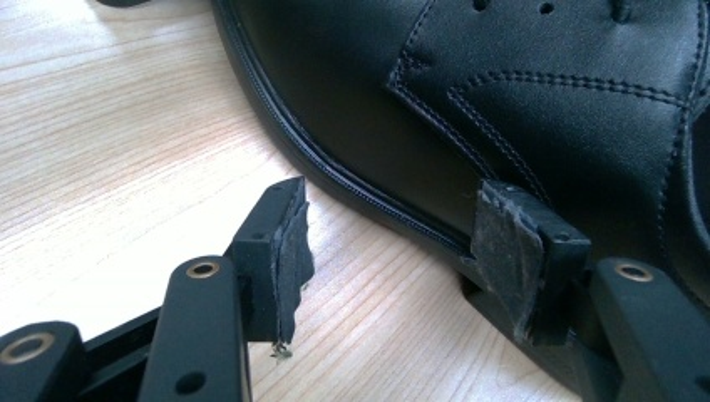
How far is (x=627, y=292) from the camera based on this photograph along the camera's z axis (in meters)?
0.060

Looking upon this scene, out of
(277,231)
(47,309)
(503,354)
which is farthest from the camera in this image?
(503,354)

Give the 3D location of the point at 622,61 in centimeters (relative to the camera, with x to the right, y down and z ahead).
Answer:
(5.6, -3.0, 7.6)

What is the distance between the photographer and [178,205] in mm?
135

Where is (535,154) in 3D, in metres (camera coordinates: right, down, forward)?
(0.043, -0.011, 0.086)

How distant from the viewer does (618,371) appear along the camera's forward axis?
6.1 cm

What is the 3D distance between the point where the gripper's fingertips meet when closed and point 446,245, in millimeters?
30

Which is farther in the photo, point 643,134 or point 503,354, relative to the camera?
point 503,354

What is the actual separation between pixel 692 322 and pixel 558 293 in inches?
0.82

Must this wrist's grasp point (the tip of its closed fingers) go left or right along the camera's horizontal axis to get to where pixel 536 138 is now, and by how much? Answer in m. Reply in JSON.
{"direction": "right", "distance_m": 0.032}

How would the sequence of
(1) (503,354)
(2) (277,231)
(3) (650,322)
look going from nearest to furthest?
(3) (650,322) < (2) (277,231) < (1) (503,354)

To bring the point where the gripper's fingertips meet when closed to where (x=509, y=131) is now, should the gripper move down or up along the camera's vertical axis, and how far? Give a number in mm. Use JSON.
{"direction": "up", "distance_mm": 19}

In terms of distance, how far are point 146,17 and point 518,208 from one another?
0.178 metres

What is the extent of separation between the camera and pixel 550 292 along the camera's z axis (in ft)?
0.238

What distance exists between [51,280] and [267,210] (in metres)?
0.086

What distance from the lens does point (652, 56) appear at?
0.259 feet

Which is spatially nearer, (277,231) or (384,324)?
(277,231)

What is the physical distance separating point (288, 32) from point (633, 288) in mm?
121

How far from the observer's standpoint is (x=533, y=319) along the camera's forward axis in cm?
7.5

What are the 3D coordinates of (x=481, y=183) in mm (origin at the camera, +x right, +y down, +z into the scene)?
(33, -5, 96)

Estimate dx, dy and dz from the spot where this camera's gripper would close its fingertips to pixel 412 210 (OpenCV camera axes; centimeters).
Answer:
(1.2, 0.1, 2.8)

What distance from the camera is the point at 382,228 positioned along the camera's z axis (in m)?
0.154

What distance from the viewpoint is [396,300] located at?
0.469ft

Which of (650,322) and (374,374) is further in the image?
(374,374)

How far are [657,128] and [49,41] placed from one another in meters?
0.208

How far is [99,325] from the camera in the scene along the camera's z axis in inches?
4.50

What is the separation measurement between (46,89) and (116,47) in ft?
0.105
